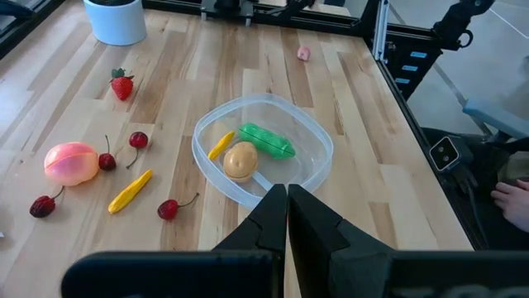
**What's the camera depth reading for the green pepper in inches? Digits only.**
15.3

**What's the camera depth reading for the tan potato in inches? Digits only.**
13.7

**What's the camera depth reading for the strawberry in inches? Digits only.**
16.6

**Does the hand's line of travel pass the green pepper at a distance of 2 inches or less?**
nope

